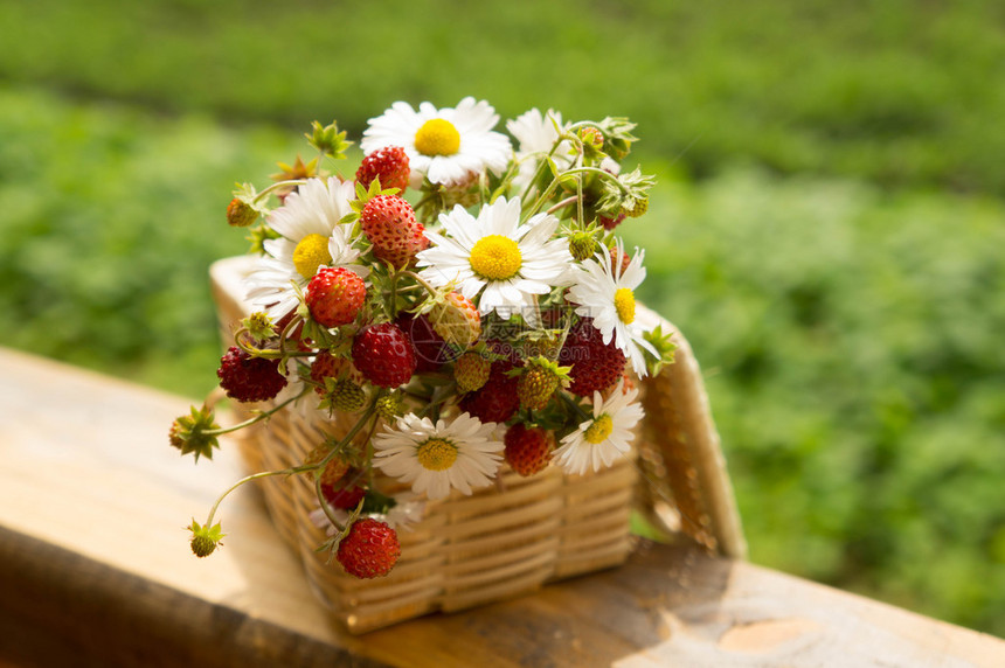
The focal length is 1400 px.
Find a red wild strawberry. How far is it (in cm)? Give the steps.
Pixel: (590, 360)
Edges: (580, 320), (601, 389)
Size in the image = √((601 − 580)² + (389 − 320)²) = 72 px
True size ≈ 1.9 cm
Depth = focal length × true size ÷ size in the image = 1400 × 1.9 ÷ 72 = 36.9 cm
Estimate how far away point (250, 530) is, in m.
0.485
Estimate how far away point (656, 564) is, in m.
0.479
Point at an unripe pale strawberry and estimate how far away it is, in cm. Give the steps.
Pixel: (393, 229)
Edges: (372, 199), (411, 257)
Size in the image = √((411 − 372)² + (257 − 199)²) = 70 px
True size ≈ 1.8 cm
Depth = focal length × true size ÷ size in the image = 1400 × 1.8 ÷ 70 = 36.0 cm
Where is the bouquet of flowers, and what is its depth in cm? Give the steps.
Pixel: (439, 314)
Edges: (194, 545), (632, 129)
Size in the image = √((632 − 194)² + (545 − 129)²) = 604 px
True size ≈ 15.8 cm
Depth = focal length × true size ÷ size in the image = 1400 × 15.8 ÷ 604 = 36.6 cm
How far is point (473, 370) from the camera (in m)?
0.359
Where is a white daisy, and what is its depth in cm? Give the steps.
Pixel: (497, 257)
Edges: (420, 252), (568, 268)
Size in the image = √((568 − 420)² + (268 − 252)²) = 149 px
True size ≈ 3.8 cm
Depth = focal length × true size ÷ size in the image = 1400 × 3.8 ÷ 149 = 35.7 cm
